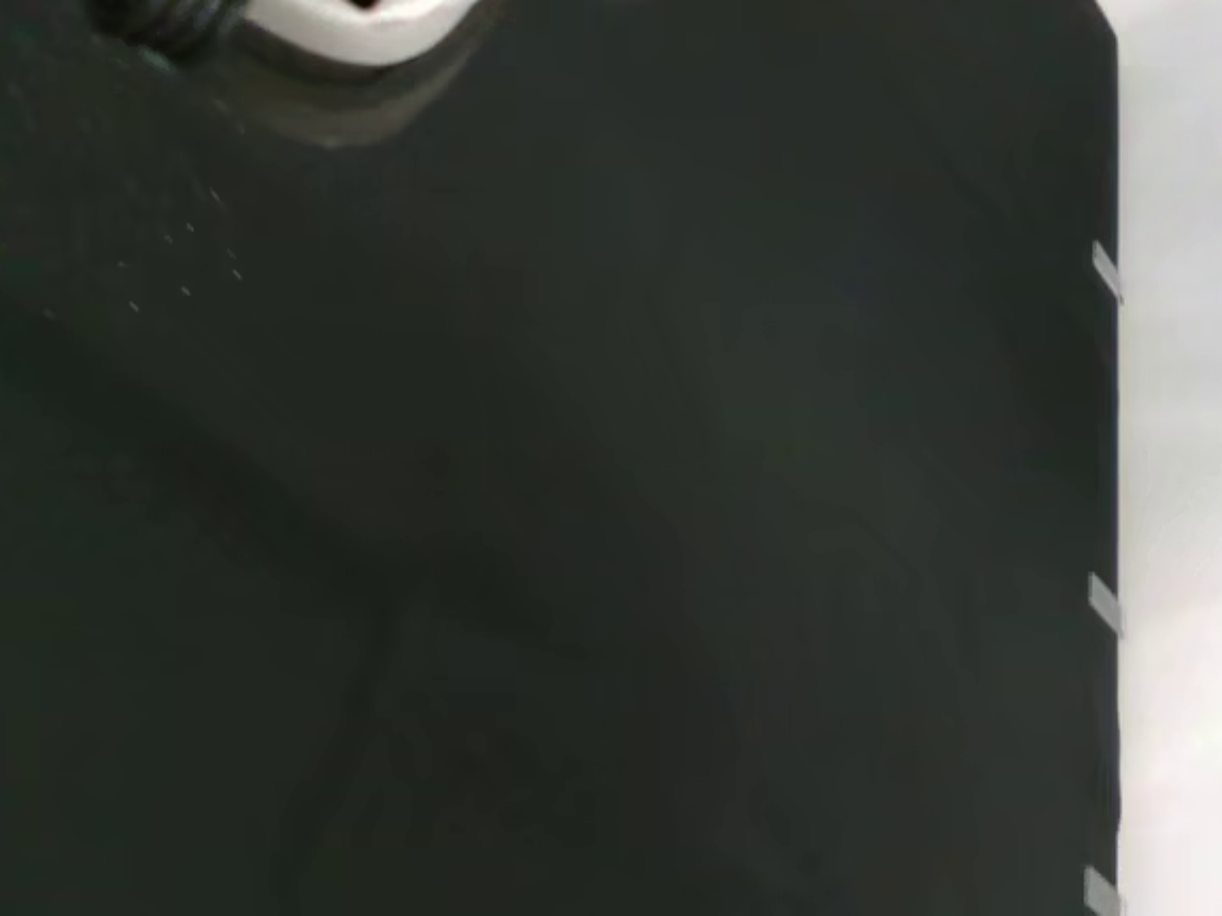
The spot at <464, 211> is 0.0 centimetres above the work surface.
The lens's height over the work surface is 29.3 centimetres.
